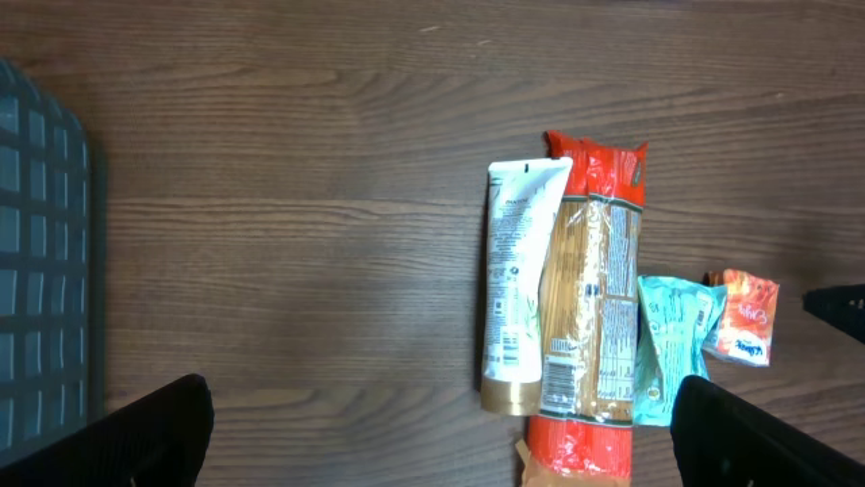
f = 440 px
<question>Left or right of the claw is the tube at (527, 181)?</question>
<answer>right</answer>
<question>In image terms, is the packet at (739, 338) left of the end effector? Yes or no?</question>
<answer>no</answer>
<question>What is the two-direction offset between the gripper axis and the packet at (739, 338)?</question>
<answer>26.1 centimeters to the right and 16.3 centimeters down</answer>
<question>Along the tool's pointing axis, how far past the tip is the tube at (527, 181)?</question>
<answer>approx. 28.6 centimeters</answer>
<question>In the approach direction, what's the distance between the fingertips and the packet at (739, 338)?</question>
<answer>approx. 22.8 centimeters</answer>
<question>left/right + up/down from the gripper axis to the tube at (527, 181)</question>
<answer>7.9 centimeters to the right and 4.3 centimeters down</answer>
